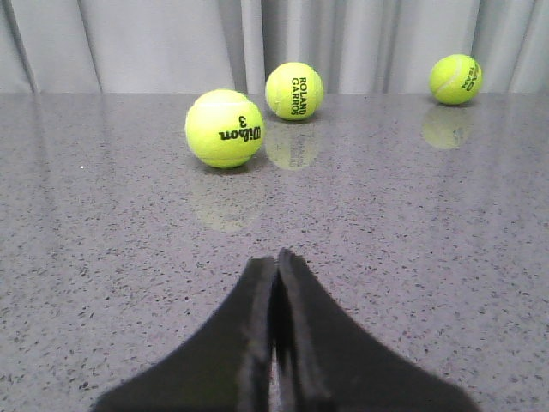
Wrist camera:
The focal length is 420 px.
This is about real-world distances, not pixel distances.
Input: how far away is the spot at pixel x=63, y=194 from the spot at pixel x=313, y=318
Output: 12.0 inches.
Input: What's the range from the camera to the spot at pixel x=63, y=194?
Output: 13.1 inches.
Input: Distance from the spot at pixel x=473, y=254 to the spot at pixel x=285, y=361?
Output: 8.3 inches.
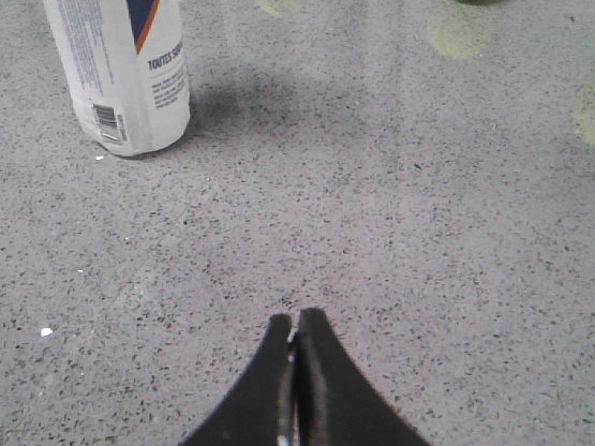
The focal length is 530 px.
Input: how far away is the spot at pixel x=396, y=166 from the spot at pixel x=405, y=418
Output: 6.5 inches.
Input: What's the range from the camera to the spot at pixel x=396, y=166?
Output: 13.4 inches.
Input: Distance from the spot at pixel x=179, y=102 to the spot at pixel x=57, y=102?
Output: 4.5 inches.
